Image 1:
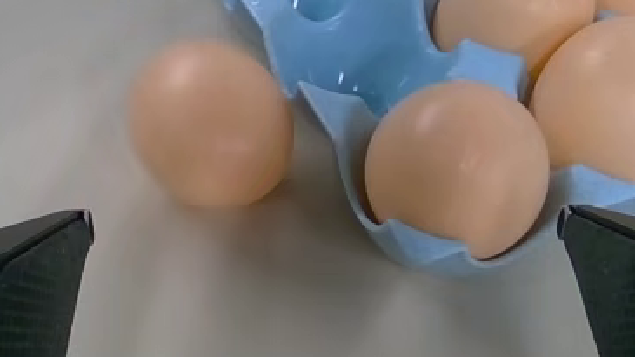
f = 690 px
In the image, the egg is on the left.
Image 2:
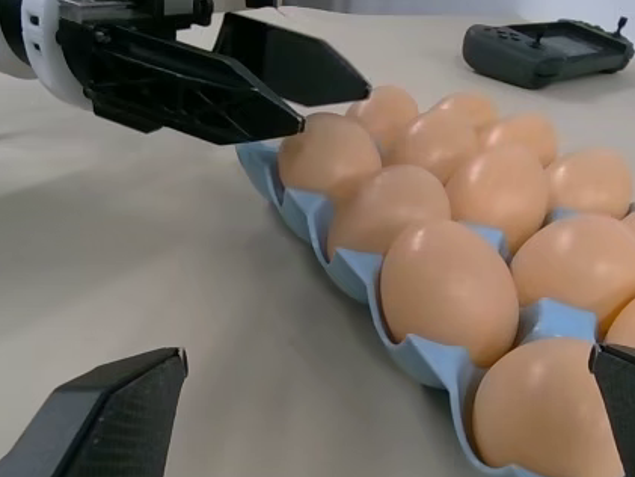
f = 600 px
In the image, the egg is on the right.
